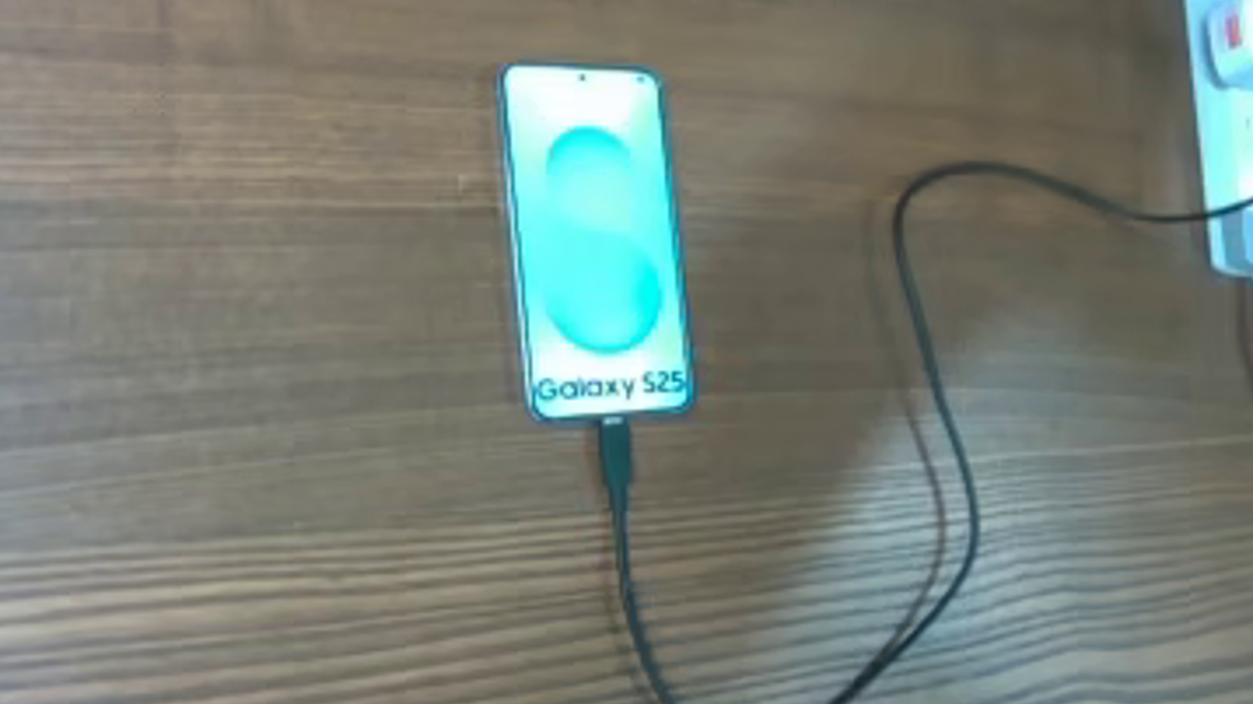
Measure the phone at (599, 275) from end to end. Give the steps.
True size ≈ 14.3 cm
Edges: (580, 69), (612, 414)
Apparent size = sqrt((612 - 580)^2 + (414 - 69)^2) = 346 px
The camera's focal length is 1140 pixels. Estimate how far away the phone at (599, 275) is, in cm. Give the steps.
Distance = focal length * true size / apparent size = 1140 * 14.3 / 346 = 47.1 cm
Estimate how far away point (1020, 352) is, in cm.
57.4
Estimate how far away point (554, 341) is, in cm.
45.6
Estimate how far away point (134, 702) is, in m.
0.382
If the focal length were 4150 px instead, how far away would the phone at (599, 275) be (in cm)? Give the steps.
Distance = focal length * true size / apparent size = 4150 * 14.3 / 346 = 171.5 cm
